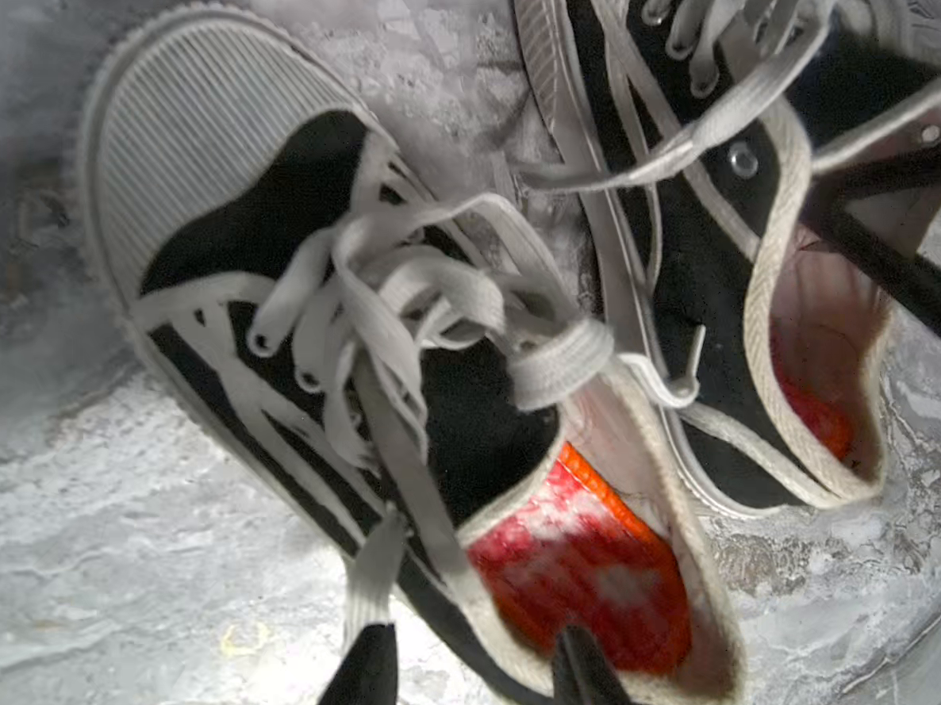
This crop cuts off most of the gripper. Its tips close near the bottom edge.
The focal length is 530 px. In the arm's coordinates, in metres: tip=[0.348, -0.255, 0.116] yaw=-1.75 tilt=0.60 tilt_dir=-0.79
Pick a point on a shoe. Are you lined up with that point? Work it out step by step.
Shoe: pixel (407, 378)
Where the gripper would land, going straight down: (374, 512)
Error right in the image ~ -0.006 m (as if seen from straight overhead; perspective puts the point's pixel right of the landing spot)
Error up in the image ~ 0.047 m
Image right, in the arm's axes = (cos(yaw), sin(yaw)) = (cos(-1.75), sin(-1.75)) = (-0.178, -0.984)
Image up, in the arm's axes = (-sin(yaw), cos(yaw)) = (0.984, -0.178)
Move = error right * image right + error up * image up = -0.006 * (-0.178, -0.984) + 0.047 * (0.984, -0.178) = (0.047, -0.002) m
Target = tip + move = (0.348, -0.255) + (0.047, -0.002) = (0.395, -0.257) m
Length of the move = sqrt(0.047**2 + (-0.002)**2) = 0.047 m
Lined up (within 0.02 m)? 0.047 >= 0.02, so no
